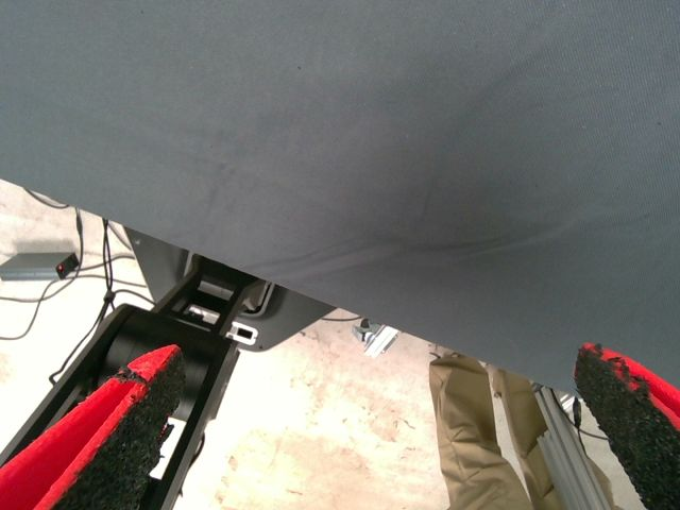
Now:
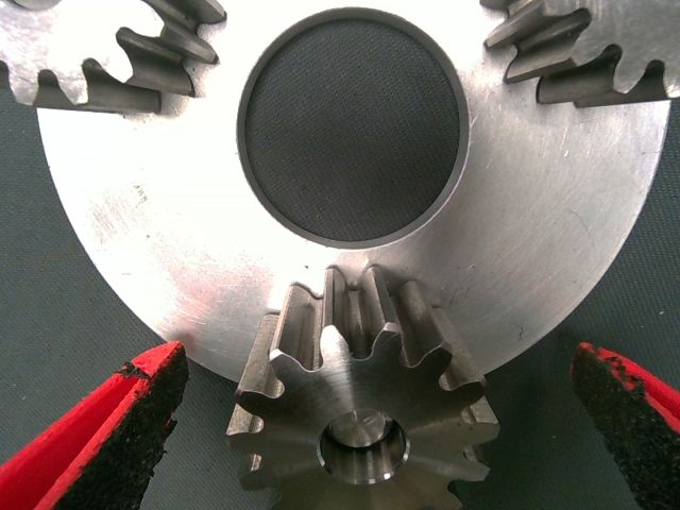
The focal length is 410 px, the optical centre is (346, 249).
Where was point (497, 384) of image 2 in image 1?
out of view
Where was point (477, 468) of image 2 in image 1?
out of view
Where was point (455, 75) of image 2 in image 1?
out of view
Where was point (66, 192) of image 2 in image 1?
out of view
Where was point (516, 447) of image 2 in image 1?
out of view
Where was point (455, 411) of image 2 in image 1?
out of view
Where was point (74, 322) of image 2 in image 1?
out of view
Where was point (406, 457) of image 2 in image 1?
out of view
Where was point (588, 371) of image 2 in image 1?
on the gripper
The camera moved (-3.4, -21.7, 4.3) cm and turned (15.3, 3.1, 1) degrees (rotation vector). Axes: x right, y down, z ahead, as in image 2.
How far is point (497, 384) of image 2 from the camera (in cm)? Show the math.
Same point in image 1: out of view, so can't triangulate
Estimated depth ≈ 11.5 cm
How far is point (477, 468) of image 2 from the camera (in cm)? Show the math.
Same point in image 1: out of view, so can't triangulate
Estimated depth ≈ 8.1 cm
